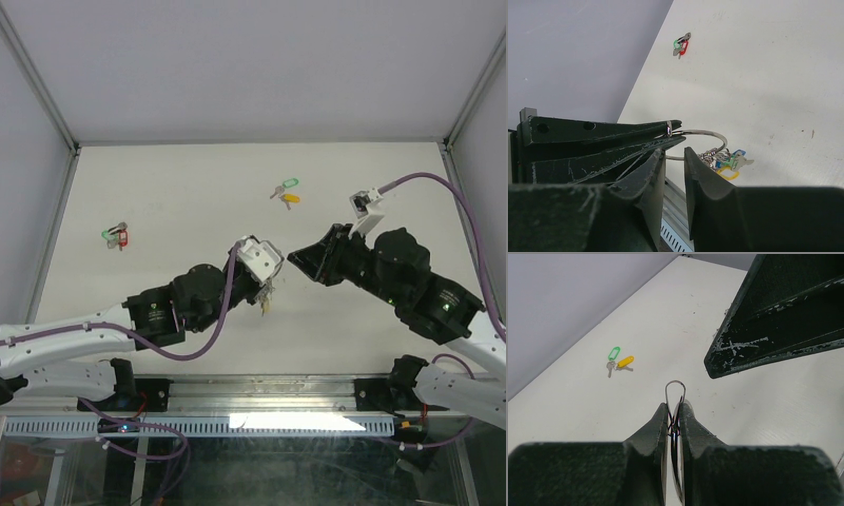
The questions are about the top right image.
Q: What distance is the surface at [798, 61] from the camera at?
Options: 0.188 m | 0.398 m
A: 0.398 m
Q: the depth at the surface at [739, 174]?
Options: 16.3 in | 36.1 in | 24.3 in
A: 16.3 in
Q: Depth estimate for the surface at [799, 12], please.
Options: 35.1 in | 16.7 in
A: 16.7 in
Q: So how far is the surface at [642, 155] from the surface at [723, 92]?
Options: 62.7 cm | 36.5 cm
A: 36.5 cm
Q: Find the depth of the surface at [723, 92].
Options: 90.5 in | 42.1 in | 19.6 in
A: 19.6 in
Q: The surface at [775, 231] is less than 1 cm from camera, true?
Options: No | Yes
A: No
